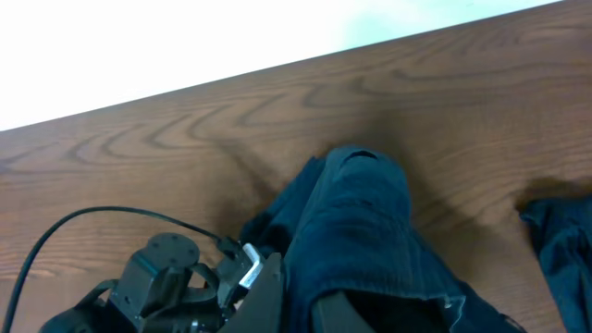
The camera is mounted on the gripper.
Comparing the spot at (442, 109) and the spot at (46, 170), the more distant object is the spot at (46, 170).
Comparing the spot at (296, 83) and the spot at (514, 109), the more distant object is the spot at (296, 83).
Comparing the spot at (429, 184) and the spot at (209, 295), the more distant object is the spot at (429, 184).
